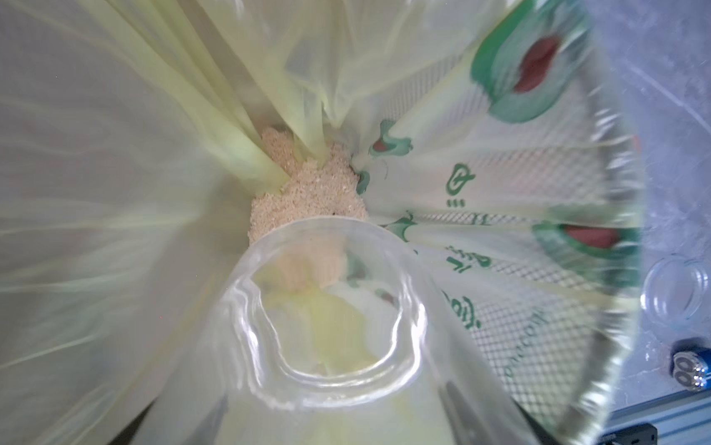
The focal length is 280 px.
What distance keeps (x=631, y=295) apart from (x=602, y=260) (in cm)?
1.3

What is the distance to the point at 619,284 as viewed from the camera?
106 mm

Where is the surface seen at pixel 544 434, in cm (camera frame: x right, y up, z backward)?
(4.4, -4.7, -7.1)

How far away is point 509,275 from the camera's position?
14.1 centimetres

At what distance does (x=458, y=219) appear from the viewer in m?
0.171

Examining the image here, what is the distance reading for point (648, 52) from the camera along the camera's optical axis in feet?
1.409

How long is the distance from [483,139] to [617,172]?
52 mm

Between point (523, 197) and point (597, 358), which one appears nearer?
point (597, 358)

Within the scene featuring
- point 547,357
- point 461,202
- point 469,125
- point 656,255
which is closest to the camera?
point 547,357

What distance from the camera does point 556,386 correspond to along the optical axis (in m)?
0.114

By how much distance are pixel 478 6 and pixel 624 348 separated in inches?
4.81

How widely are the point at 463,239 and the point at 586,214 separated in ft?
0.203

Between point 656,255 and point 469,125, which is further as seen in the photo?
point 656,255

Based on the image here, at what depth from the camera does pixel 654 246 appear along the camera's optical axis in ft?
1.549

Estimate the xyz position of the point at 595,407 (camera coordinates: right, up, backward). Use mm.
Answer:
(84, -61, -107)

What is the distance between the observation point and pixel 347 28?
0.373 feet

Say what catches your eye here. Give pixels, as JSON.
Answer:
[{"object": "tipped jar", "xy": [323, 320]}, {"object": "green bag", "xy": [72, 191]}]

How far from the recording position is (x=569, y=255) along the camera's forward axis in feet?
0.385
